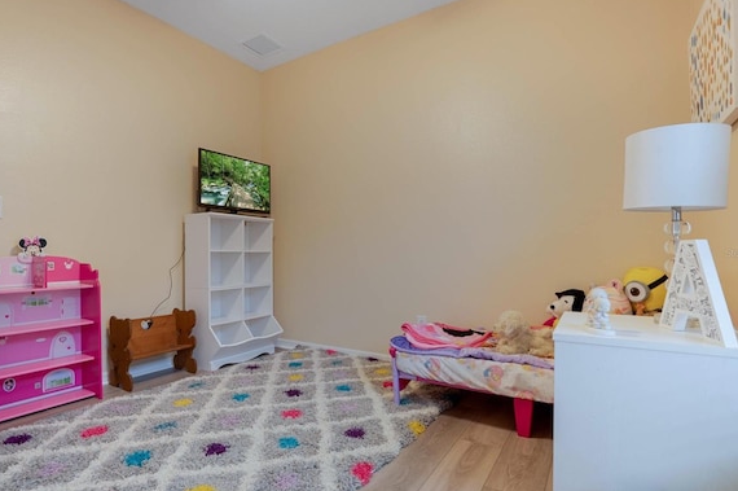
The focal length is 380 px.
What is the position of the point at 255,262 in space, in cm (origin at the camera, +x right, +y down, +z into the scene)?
(-104, 15, 341)

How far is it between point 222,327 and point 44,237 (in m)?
1.36

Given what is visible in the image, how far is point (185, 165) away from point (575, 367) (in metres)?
2.98

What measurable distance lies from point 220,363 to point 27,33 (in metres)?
2.39

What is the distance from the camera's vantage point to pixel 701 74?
68.6 inches

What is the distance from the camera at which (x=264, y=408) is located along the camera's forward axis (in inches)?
81.0

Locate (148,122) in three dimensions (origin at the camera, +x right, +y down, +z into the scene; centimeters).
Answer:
(-164, -91, 276)

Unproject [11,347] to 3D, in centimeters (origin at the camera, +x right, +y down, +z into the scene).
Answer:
(-200, 57, 203)

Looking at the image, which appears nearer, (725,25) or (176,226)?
(725,25)

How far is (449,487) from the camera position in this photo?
4.62ft

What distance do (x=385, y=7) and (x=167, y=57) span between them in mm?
1701

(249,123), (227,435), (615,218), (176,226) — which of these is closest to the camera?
(227,435)

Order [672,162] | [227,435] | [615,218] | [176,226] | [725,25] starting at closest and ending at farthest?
[672,162] < [725,25] < [227,435] < [615,218] < [176,226]

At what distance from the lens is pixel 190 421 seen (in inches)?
74.3

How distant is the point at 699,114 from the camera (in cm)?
177

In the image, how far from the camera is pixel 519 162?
2511 mm

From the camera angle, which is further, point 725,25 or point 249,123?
point 249,123

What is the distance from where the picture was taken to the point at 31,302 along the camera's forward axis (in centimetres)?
212

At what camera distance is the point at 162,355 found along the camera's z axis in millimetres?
2783

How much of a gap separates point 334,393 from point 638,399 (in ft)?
5.27

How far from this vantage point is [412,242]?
9.48ft

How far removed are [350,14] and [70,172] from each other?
7.29ft
